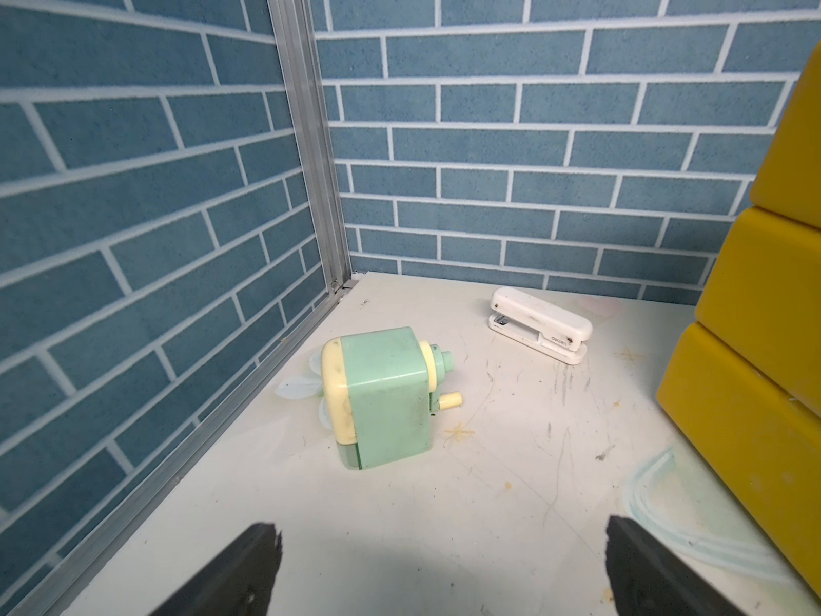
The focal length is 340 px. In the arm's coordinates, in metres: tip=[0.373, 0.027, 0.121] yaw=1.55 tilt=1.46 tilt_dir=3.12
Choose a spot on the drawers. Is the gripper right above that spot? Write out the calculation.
Drawers: pixel (811, 320)
Spot straight below the gripper: below the image
Offset right in the image ≈ 0.189 m
Offset up in the image ≈ 0.099 m
Image right, in the arm's axes = (cos(yaw), sin(yaw)) = (cos(1.55), sin(1.55)) = (0.021, 1.000)
Image up, in the arm's axes = (-sin(yaw), cos(yaw)) = (-1.000, 0.021)
Move = offset right × image right + offset up × image up = 0.189 × (0.021, 1.000) + 0.099 × (-1.000, 0.021) = (-0.095, 0.191) m
New position = tip + move = (0.373, 0.027) + (-0.095, 0.191) = (0.278, 0.218) m
Distance to move = √((-0.095)² + 0.191²) = 0.213 m
Lined up (within 0.02 m)? 0.213 ≥ 0.02, so no
